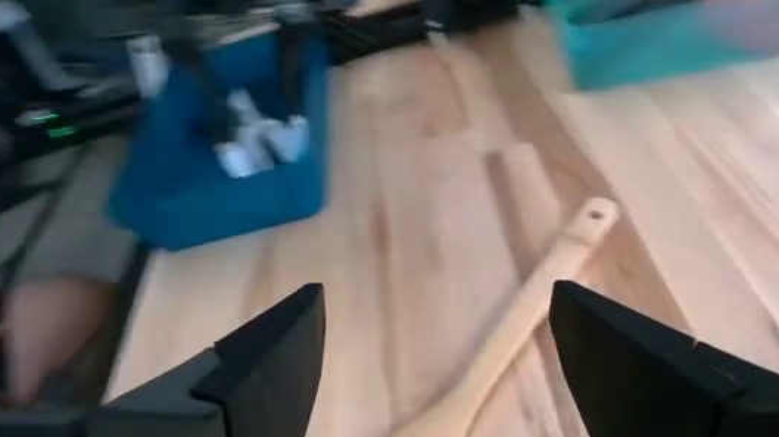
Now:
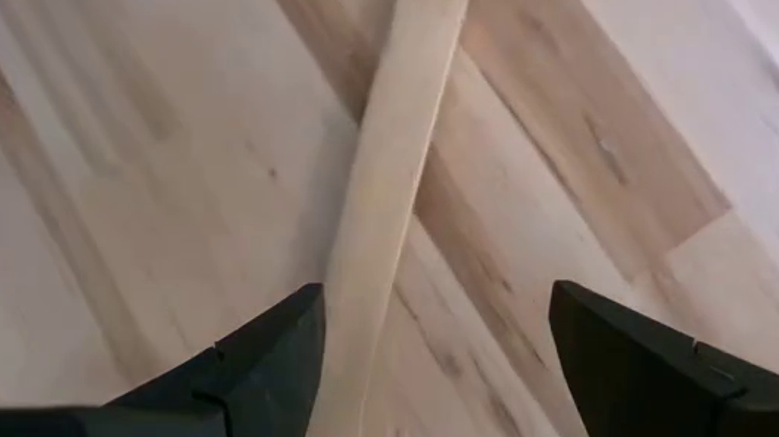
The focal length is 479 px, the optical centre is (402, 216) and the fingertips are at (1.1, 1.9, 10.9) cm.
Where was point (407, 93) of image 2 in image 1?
[546, 280]
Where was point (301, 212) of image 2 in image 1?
[482, 316]
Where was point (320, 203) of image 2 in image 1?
[492, 314]
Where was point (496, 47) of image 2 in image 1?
[601, 277]
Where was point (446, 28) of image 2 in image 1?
[575, 261]
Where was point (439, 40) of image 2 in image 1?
[569, 264]
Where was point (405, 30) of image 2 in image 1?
[554, 256]
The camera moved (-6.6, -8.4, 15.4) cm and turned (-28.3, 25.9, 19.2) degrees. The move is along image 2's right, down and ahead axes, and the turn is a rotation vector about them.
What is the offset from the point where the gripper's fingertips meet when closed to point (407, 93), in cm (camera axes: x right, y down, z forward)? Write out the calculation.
Match in image 1: (546, 280)
Lens distortion: small
Corrected for the turn = (546, 280) rotated by (28.3, -25.9, -19.2) degrees = (298, 21)
Disparity in x = 298 - 407 = -109 px
Pixels from centre = 298 - 402 = -104 px
Depth = (focal length × move right - pixels from centre × move ahead) / disparity = (479 × (-6.6) - (-104) × 15.4) / (-109) = (-3161.4 - (-1601.6)) / (-109) = -1559.8 / (-109) = 14.3 cm
Right of the camera = (x - centre x) × depth / focal length = (407 - 402) × 14.3 / 479 = 0.1 cm
Down from the camera = (y - centre y) × depth / focal length = (93 - 216) × 14.3 / 479 = -3.7 cm
Offset = (right, down, depth) - fingertips = (0.1, -3.7, 14.3) - (1.1, 1.9, 10.9) = (-1.0, -5.6, 3.4) cm
Between the fingers? no
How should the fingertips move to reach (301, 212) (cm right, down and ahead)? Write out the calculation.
Match in image 1: (482, 316)
Lens distortion: small
Corrected for the turn = (482, 316) rotated by (28.3, -25.9, -19.2) degrees = (247, 79)
Disparity in y = 79 - 212 = -133 px
Pixels from centre = 79 - 216 = -137 px
Depth = (focal length × move down - pixels from centre × move ahead) / disparity = (479 × (-8.4) - (-137) × 15.4) / (-133) = (-4023.6 - (-2109.8)) / (-133) = -1913.8 / (-133) = 14.4 cm
Right of the camera = (x - centre x) × depth / focal length = (301 - 402) × 14.4 / 479 = -3.0 cm
Down from the camera = (y - centre y) × depth / focal length = (212 - 216) × 14.4 / 479 = -0.1 cm
Offset = (right, down, depth) - fingertips = (-3.0, -0.1, 14.4) - (1.1, 1.9, 10.9) = (-4.1, -2.0, 3.5) cm
Between the fingers? no
